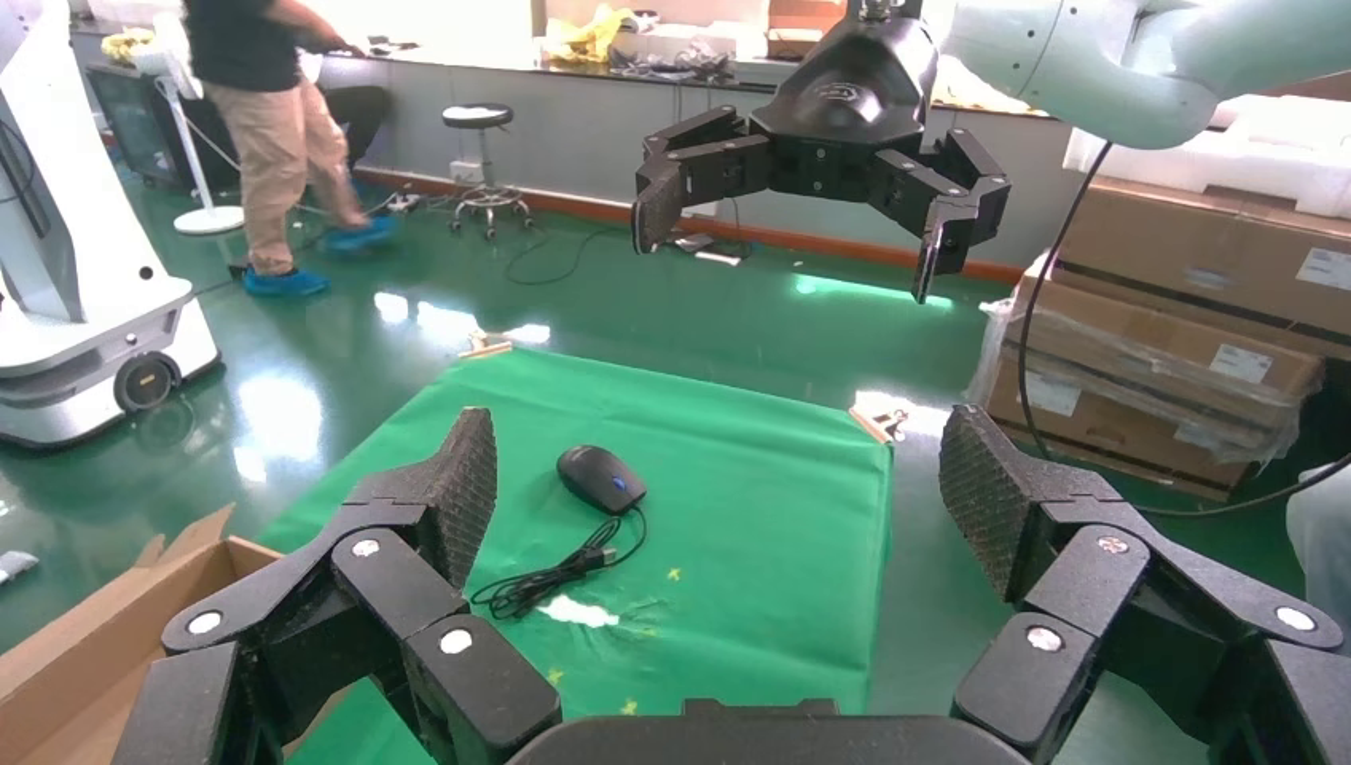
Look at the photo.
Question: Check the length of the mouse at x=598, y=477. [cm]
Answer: approximately 9.0 centimetres

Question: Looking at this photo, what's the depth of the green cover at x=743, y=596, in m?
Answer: approximately 0.626 metres

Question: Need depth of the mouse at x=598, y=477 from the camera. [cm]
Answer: approximately 71.0 centimetres

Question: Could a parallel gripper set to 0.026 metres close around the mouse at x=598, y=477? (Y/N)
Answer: N

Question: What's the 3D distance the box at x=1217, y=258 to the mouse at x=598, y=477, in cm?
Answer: approximately 155.9 centimetres

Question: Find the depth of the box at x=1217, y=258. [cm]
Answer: approximately 151.9 centimetres

